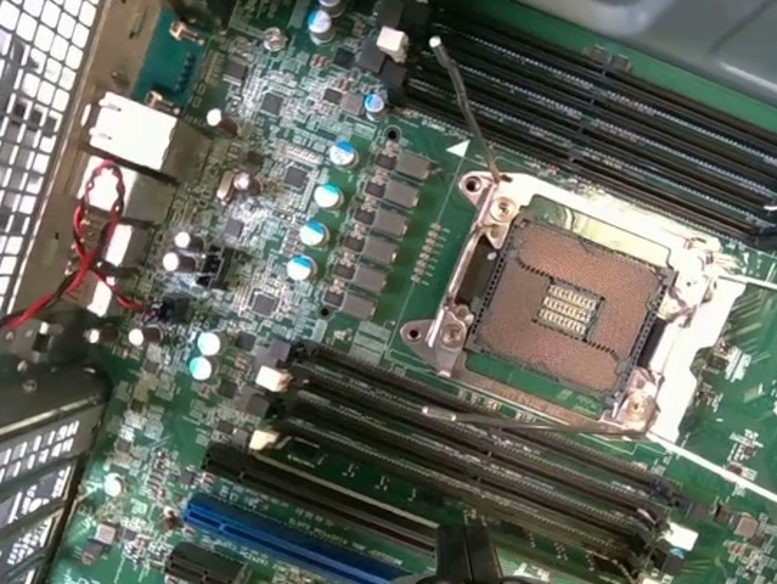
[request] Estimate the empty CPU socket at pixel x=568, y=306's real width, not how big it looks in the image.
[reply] around 5.9 cm
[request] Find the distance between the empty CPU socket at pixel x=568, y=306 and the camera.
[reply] around 20.1 cm
